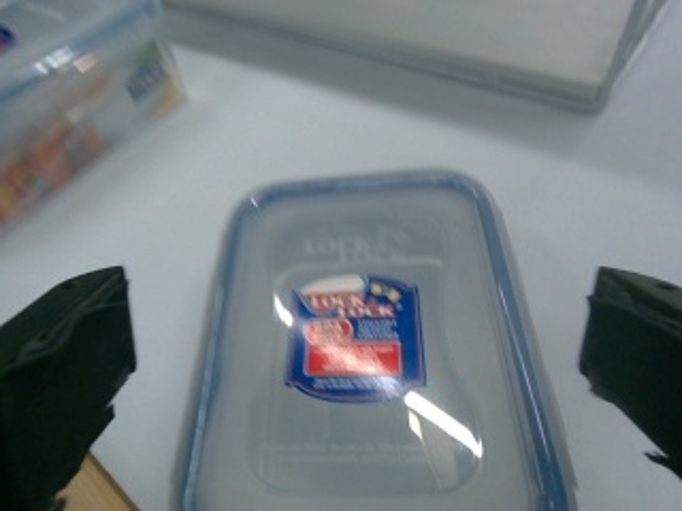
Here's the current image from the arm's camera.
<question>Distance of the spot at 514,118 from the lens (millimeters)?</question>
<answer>261</answer>
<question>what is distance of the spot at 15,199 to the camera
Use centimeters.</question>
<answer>24.4</answer>
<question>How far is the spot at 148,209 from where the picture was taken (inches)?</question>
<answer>9.8</answer>
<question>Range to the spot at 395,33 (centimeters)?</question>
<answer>30.0</answer>
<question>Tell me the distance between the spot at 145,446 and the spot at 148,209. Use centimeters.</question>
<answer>12.8</answer>
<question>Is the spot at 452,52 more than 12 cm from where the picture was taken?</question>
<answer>yes</answer>
